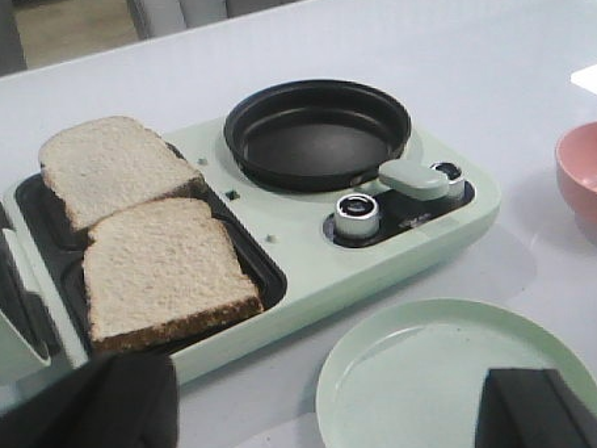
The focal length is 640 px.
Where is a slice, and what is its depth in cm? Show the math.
Position in the image: (165, 279)
Opposite edges: (87, 290), (233, 252)
Size in the image = sqrt((233 - 87)^2 + (290 - 252)^2) = 151 px
Actual size: about 10.0 cm
Distance = focal length * actual size / size in the image = 640 * 10.0 / 151 = 42.4 cm
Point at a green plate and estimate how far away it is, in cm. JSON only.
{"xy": [399, 392], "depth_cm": 44.3}
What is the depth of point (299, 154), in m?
0.579
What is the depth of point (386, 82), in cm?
79.6
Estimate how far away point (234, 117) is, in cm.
58.2
